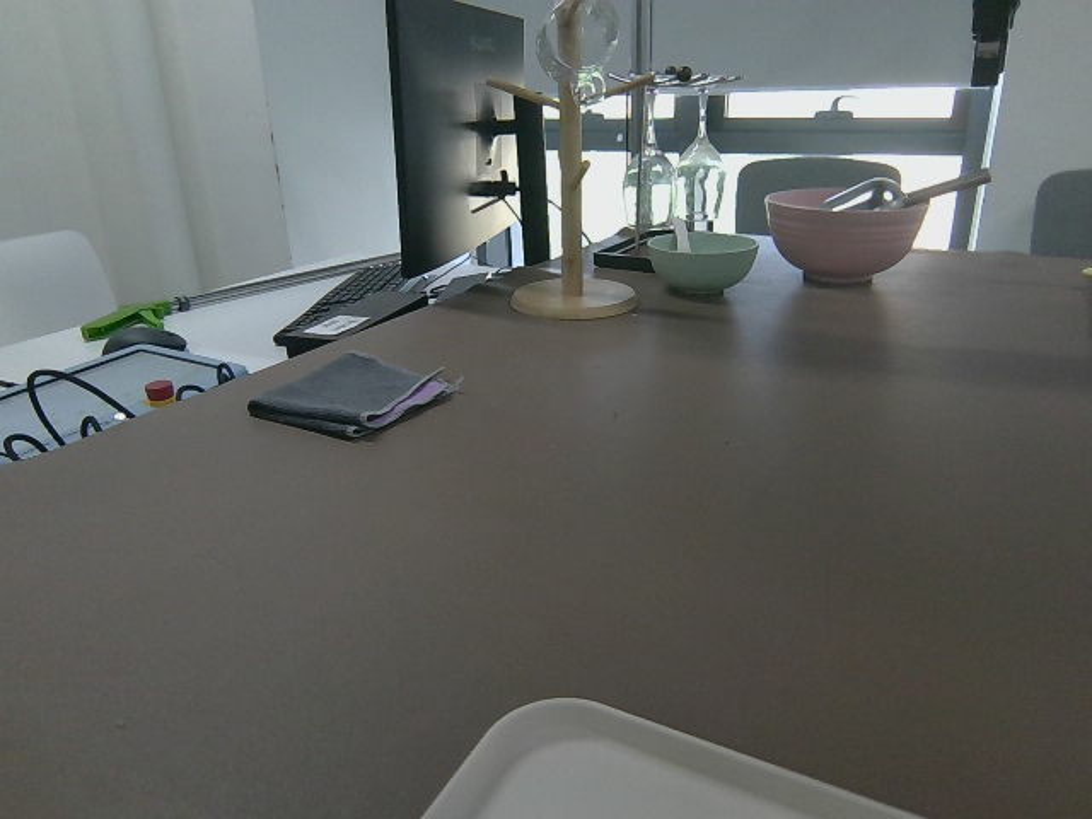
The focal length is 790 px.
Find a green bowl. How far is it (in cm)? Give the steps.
Pixel: (719, 260)
Opposite edges: (652, 263), (751, 263)
Apparent size = 751 − 652 = 99 px
Real size ≈ 11.6 cm
Distance = focal length × real size / apparent size = 790 × 11.6 / 99 = 92.6 cm
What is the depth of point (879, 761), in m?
0.304
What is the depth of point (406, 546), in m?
0.457
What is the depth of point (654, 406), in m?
0.639
